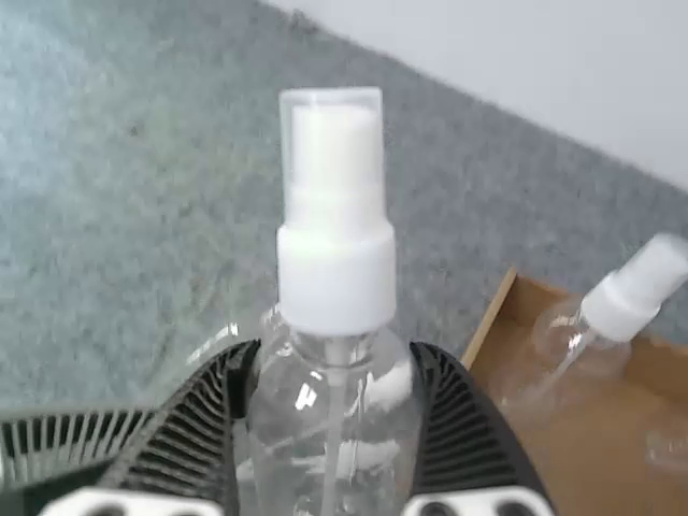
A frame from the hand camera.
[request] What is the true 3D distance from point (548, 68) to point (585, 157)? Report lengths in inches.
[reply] 4.1 inches
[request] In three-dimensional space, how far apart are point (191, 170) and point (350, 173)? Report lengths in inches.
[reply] 15.9 inches
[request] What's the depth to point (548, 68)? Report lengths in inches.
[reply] 20.6 inches
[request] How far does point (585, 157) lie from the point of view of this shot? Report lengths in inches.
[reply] 20.3 inches
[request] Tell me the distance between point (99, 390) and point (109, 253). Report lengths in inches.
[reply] 4.8 inches
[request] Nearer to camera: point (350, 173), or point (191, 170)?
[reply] Point (350, 173)
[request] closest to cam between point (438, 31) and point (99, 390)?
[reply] Point (99, 390)
